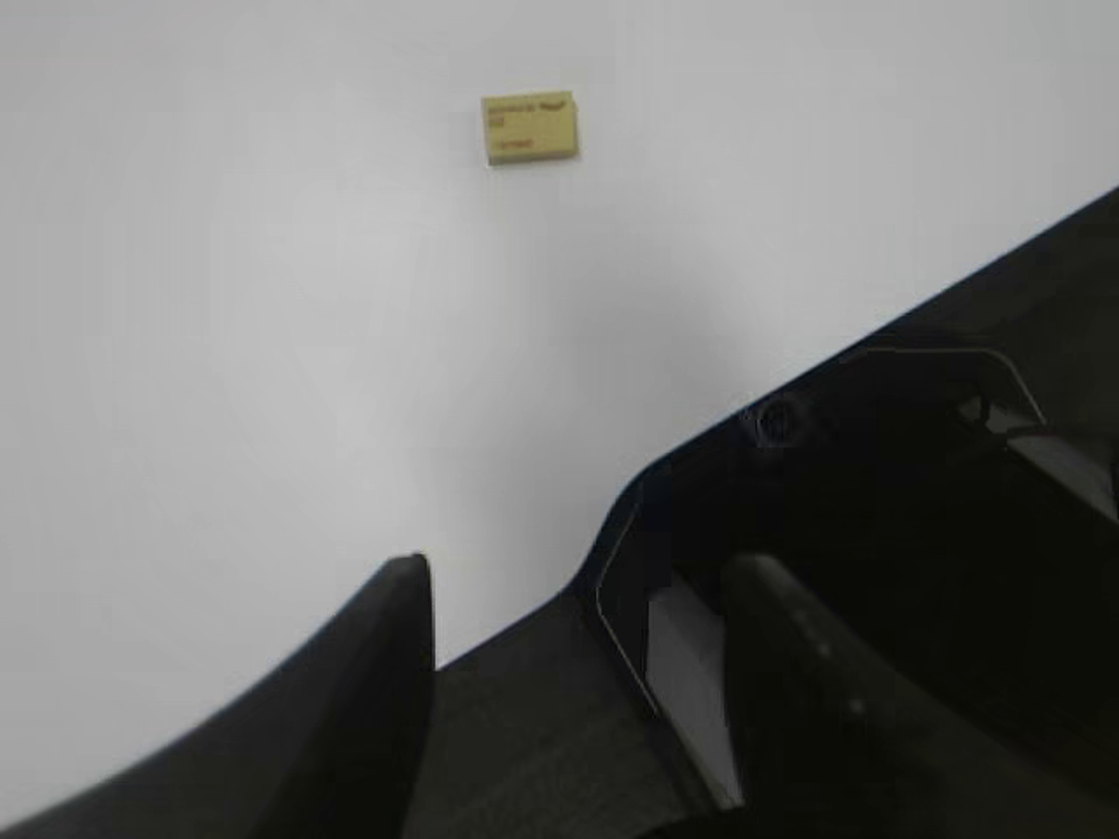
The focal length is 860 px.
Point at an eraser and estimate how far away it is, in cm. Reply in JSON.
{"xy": [528, 128], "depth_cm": 30.0}
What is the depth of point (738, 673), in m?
0.112
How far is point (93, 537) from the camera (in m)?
0.308
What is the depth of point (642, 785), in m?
1.044
